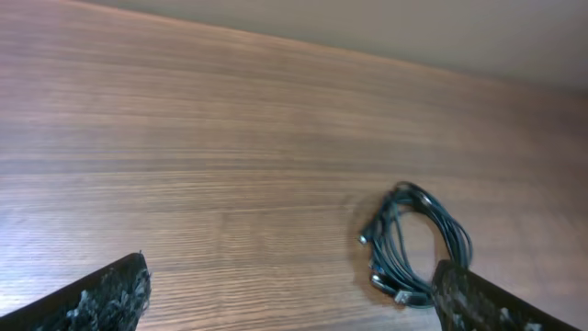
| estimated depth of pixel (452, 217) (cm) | 35.2 |
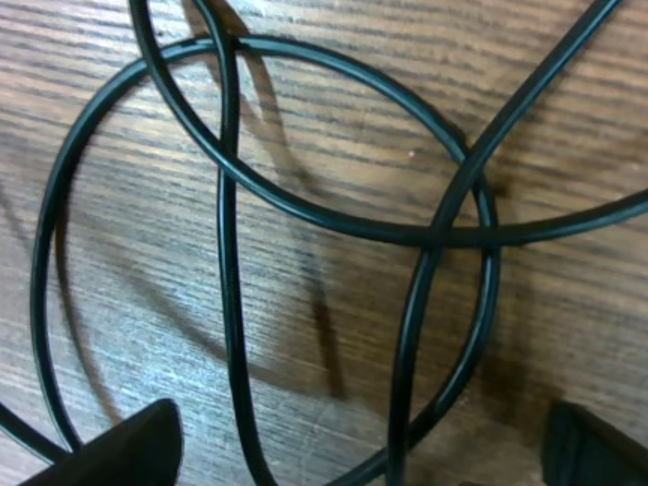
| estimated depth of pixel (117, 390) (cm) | 13.1 |
